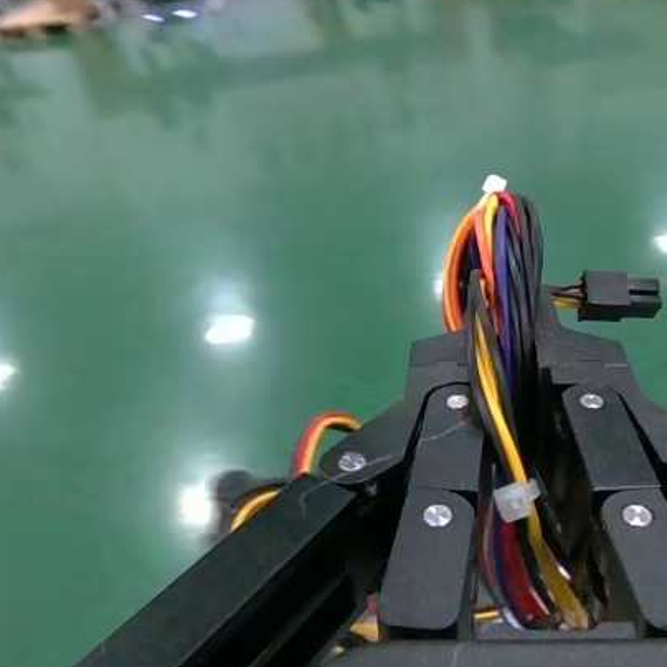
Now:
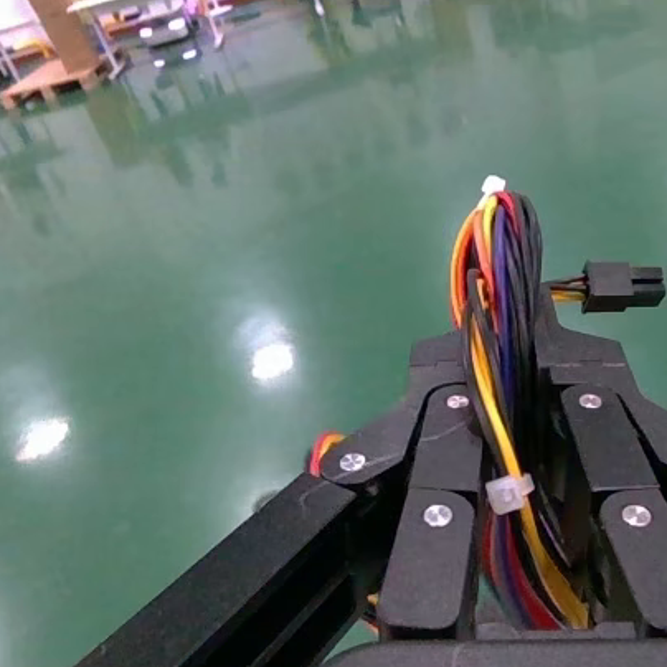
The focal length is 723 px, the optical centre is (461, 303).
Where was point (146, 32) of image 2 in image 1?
out of view
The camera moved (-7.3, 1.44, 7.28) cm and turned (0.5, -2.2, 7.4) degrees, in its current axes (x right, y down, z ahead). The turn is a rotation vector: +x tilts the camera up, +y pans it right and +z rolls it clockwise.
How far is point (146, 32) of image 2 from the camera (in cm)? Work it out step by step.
Match in image 1: out of view, so can't triangulate
Depth by eye: about 682.6 cm
